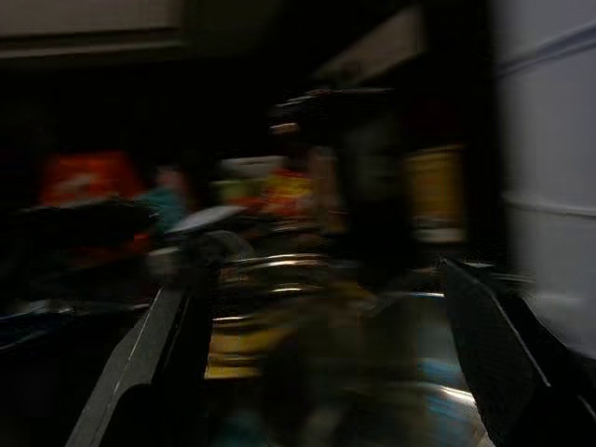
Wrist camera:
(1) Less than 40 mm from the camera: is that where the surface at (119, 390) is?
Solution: nope
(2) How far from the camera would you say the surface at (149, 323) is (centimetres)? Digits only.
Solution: 7.4
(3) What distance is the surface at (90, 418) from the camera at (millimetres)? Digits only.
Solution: 61
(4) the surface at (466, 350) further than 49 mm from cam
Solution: yep
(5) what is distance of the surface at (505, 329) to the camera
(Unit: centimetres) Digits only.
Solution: 7.4
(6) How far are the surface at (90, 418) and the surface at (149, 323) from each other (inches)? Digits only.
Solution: 0.7
